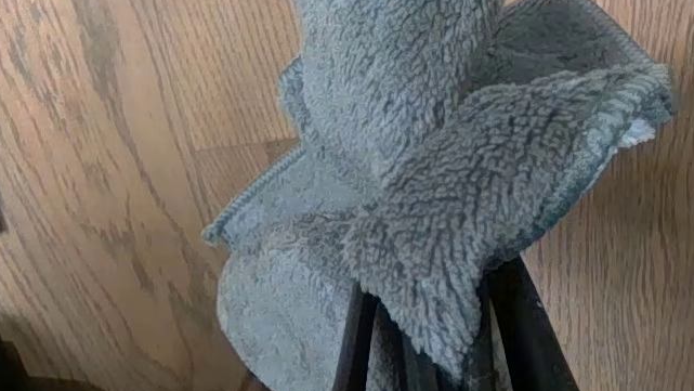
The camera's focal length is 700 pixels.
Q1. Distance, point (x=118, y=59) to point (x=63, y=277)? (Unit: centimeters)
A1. 16.8 cm

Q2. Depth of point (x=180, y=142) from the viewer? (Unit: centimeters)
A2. 46.1 cm

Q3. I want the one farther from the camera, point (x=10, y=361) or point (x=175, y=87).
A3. Point (x=10, y=361)

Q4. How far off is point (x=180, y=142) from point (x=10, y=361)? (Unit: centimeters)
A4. 22.9 cm

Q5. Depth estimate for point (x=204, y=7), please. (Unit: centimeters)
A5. 43.0 cm

